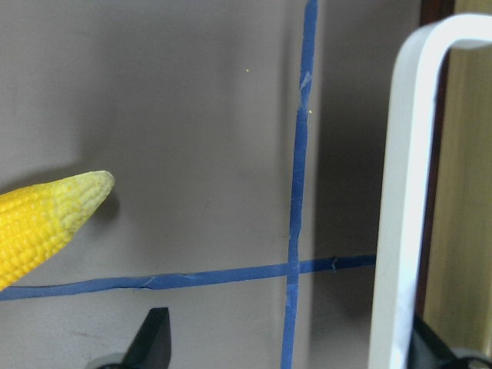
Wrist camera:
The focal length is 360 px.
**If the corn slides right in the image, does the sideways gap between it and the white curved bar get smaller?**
yes

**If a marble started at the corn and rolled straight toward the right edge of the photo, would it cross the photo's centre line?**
yes

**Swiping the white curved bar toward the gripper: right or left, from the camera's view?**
left

